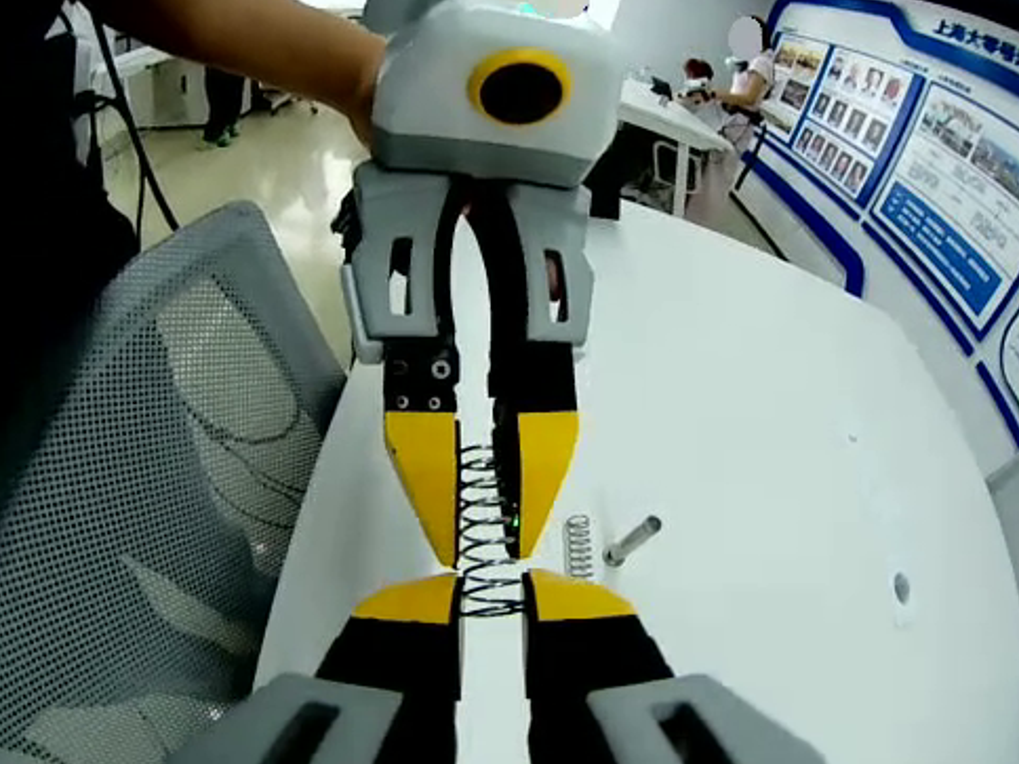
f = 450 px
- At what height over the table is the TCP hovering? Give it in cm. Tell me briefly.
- The tool tip's height over the table is 14.6cm.
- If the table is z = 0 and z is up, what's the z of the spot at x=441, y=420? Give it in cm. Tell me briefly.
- Measured up from the table, the spot at x=441, y=420 is at 17.0cm.
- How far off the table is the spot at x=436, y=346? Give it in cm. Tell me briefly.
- Measured up from the table, the spot at x=436, y=346 is at 18.1cm.
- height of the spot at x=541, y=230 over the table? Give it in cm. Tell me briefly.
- Relative to the table, the height of the spot at x=541, y=230 is 20.6cm.
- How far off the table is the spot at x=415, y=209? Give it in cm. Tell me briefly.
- The spot at x=415, y=209 is 20.7cm above the table.
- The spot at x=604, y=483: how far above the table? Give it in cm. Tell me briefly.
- Relative to the table, the height of the spot at x=604, y=483 is 0.0cm.
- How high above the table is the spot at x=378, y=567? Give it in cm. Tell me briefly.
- The spot at x=378, y=567 is 0.0cm above the table.
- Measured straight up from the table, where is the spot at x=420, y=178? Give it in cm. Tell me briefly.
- Measured up from the table, the spot at x=420, y=178 is at 21.5cm.
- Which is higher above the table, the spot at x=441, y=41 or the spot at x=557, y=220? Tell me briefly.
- The one that's higher is the spot at x=441, y=41.
